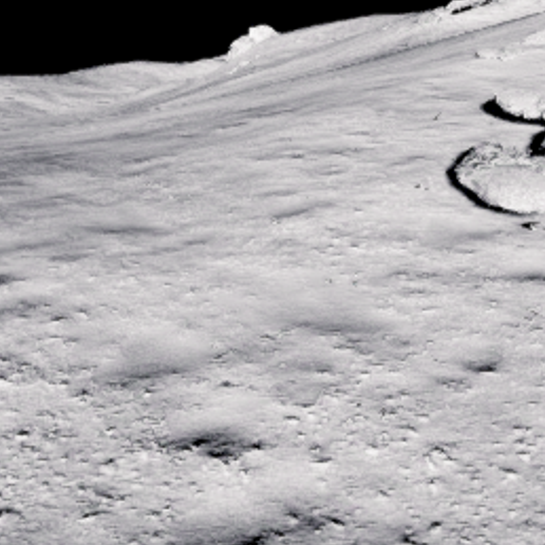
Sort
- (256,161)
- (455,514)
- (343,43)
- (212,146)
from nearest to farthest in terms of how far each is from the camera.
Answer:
(455,514), (256,161), (212,146), (343,43)

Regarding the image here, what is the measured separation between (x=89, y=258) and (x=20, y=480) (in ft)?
13.4

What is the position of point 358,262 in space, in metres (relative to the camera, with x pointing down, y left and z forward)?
(-0.07, -0.96, 7.55)

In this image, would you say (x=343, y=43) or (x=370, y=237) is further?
(x=343, y=43)

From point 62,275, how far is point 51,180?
5.75 metres

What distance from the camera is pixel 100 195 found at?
442 inches

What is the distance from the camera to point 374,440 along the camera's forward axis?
15.0ft

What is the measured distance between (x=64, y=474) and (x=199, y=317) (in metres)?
2.34

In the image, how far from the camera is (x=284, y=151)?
39.0ft

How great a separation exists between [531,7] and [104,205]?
4567cm

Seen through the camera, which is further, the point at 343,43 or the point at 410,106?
the point at 343,43

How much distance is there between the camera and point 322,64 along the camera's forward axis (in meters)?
50.7

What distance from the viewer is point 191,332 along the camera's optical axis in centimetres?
618

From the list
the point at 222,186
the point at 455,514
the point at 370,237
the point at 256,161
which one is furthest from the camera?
the point at 256,161

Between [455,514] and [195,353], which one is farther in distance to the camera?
[195,353]

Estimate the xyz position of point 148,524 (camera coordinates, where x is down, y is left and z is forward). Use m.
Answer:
(1.52, 0.74, 3.91)

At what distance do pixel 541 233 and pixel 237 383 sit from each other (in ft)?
14.8

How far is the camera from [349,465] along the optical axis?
14.2 feet

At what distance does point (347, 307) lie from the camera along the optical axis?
6506mm

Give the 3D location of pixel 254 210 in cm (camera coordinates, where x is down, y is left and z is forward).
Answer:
(-79, 23, 940)

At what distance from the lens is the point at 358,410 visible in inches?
193

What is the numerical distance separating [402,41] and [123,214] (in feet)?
142

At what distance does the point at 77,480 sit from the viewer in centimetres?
433
